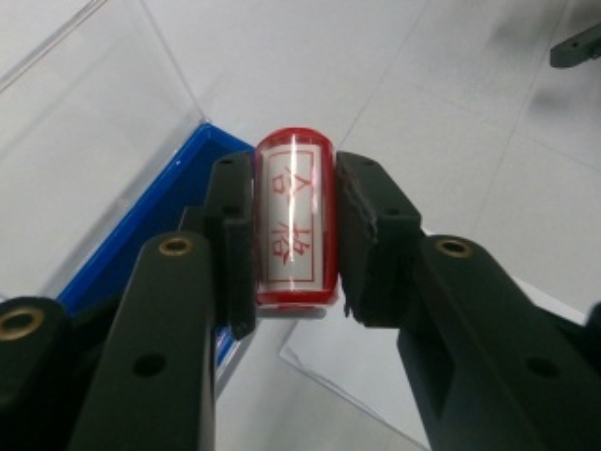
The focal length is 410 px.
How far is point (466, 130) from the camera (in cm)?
26.4
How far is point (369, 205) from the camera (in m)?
0.087
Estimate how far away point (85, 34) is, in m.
0.176
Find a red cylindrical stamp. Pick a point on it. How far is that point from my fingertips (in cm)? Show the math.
Where the fingertips would meet: pixel (282, 208), depth: about 10.8 cm
Red cylindrical stamp: pixel (295, 226), depth: about 10.1 cm
Forward = object depth - fingertip depth = 10.1 - 10.8 = -0.7 cm
Right of the fingertips: about 0.3 cm
Down from the fingertips: about 0.5 cm
Straight-line distance = sqrt(forward^2 + right^2 + down^2) = sqrt((-0.7)^2 + 0.3^2 + 0.5^2) = 0.9 cm
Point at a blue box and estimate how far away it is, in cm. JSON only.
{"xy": [151, 220], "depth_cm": 21.3}
